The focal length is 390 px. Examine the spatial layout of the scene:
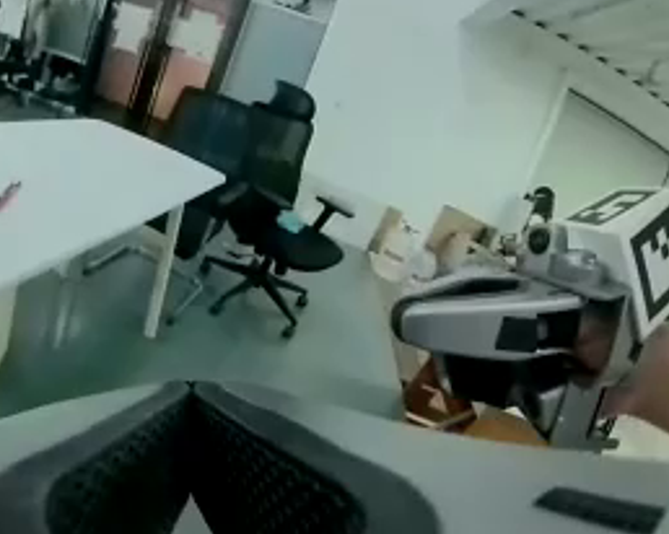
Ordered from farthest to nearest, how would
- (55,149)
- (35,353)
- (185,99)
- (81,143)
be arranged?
(185,99), (35,353), (81,143), (55,149)

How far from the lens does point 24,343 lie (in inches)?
42.62

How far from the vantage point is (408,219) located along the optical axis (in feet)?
13.275

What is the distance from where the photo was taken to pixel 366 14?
3393 mm

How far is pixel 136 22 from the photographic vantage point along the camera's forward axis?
11.393ft

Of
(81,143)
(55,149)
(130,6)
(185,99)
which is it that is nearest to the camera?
(55,149)

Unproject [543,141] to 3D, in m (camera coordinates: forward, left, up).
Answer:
(3.877, -2.133, 1.146)

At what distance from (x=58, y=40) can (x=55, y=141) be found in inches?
159.98

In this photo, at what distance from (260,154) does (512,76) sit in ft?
10.046

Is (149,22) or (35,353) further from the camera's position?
(149,22)

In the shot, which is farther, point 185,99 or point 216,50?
point 216,50

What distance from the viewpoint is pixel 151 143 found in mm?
1290

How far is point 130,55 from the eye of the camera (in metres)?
3.604

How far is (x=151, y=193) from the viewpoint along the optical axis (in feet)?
2.865

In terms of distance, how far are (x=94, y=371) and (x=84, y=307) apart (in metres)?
0.357

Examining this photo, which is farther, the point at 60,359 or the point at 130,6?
the point at 130,6

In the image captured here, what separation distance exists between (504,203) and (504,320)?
13.884 feet

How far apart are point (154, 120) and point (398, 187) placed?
2.775 meters

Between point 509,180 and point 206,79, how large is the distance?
3.342m

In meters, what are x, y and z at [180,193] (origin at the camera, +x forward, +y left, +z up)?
(0.971, 0.401, 0.192)

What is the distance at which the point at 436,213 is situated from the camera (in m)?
4.057

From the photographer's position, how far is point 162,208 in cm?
82.8

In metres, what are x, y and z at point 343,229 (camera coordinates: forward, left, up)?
(4.027, -0.096, 0.369)
